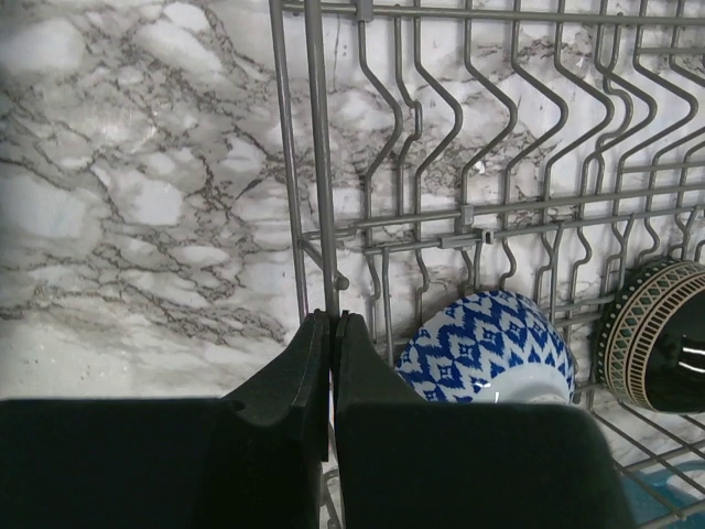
Of point (215, 39) and point (671, 274), the shallower in depth is point (215, 39).
The z-distance from the camera to point (269, 173) is 0.211 m.
From the viewpoint of this photo, point (21, 56) is 0.169 m away.
The distance between the lens and point (326, 190) is 0.144 m.
